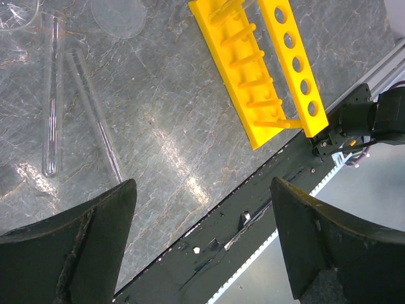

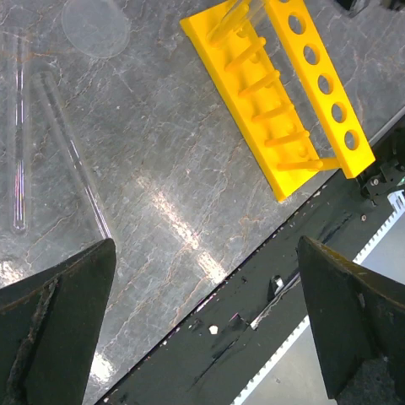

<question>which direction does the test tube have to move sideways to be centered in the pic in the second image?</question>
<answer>right</answer>
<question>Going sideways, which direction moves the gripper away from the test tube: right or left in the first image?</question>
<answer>right</answer>
